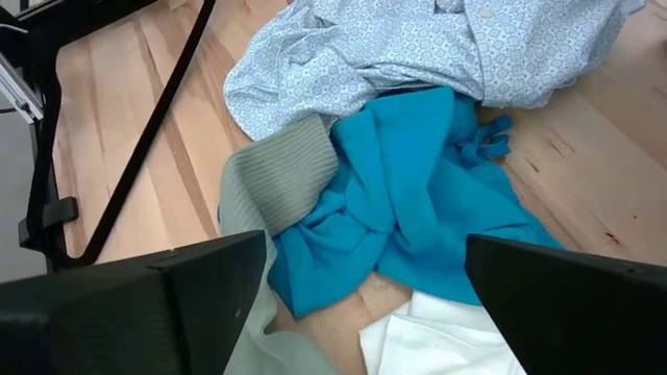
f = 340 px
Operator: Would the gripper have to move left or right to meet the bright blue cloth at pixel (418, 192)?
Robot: right
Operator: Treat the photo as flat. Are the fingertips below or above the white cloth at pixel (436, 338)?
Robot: above
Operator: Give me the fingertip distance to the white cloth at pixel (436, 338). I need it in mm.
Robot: 161 millimeters
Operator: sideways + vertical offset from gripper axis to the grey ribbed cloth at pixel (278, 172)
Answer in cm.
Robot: 5.6 centimeters to the left; 2.6 centimeters down
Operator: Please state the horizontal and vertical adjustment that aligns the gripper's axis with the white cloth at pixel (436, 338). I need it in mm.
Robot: 59 millimeters to the right; 122 millimeters down
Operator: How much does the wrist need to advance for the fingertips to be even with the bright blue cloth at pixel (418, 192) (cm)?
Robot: 12.6 centimeters
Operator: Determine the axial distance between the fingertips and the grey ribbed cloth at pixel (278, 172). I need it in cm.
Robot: 15.9 centimeters
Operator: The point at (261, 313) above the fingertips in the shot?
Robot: no
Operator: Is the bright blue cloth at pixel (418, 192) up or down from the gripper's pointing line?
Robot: down
